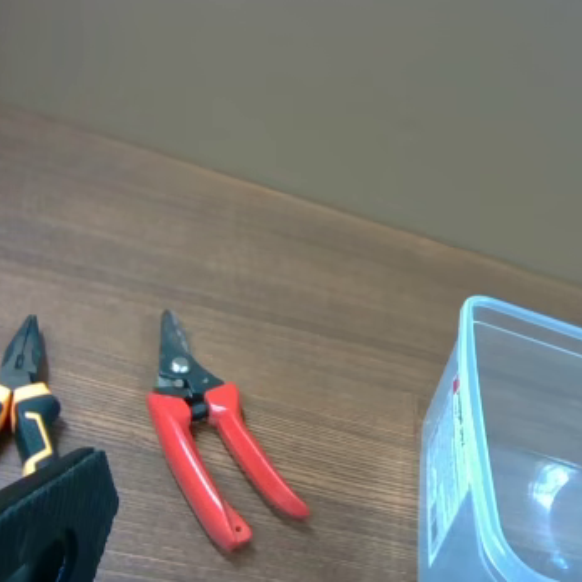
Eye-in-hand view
If you compare how far the yellow-handled pliers at <14, 400> and the container at <557, 398> are from the gripper's fingertips, which one is farther? The container
Pick the yellow-handled pliers at <14, 400> as your reference: is the red-handled pliers at <193, 397> to the left or to the right in the frame? Right
Is advancing the gripper 5 inches too little to take its fingertips up to the red-handled pliers at <193, 397>? Reply YES or NO. YES
